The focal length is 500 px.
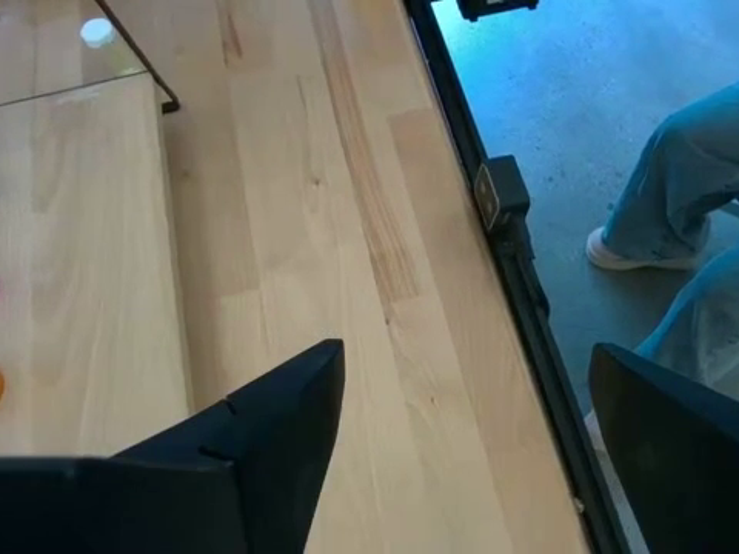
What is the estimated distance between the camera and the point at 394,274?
0.415 meters

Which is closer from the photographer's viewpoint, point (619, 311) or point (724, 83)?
point (619, 311)

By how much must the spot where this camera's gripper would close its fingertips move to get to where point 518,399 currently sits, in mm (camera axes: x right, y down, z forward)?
(91, 72, 259)

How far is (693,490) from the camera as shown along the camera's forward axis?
6.8 cm

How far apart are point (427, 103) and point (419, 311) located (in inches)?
8.21

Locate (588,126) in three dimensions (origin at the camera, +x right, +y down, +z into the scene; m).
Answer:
(0.624, -0.427, 1.359)

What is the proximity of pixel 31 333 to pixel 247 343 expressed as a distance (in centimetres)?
14.9

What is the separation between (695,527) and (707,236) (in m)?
1.227

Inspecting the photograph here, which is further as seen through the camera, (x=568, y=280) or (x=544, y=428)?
(x=568, y=280)

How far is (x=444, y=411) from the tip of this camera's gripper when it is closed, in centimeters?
27.6

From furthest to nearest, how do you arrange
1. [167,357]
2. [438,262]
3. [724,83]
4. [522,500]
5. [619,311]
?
1. [724,83]
2. [619,311]
3. [438,262]
4. [167,357]
5. [522,500]

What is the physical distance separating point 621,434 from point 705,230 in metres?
1.183

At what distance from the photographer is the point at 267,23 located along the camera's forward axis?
533 millimetres

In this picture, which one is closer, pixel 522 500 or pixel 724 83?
pixel 522 500

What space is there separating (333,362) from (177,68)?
1.695 feet

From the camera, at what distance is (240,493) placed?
63mm

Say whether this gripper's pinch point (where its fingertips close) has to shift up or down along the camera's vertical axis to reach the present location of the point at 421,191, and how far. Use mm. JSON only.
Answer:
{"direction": "up", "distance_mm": 96}

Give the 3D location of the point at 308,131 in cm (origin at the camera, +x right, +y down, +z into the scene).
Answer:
(-5.5, -13.6, 47.7)

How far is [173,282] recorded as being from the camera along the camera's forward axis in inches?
15.18

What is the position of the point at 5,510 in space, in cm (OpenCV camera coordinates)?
(-2.7, 1.7, 3.9)

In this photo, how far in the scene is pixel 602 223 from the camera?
124.1 centimetres

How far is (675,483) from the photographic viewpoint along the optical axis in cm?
7.2

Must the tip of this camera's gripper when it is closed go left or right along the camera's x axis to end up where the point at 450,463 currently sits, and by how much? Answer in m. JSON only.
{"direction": "right", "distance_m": 0.037}

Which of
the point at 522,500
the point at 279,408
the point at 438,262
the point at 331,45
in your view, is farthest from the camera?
the point at 331,45

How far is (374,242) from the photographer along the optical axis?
42.8 centimetres

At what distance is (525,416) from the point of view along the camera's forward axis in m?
0.362

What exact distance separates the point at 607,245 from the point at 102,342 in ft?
3.531
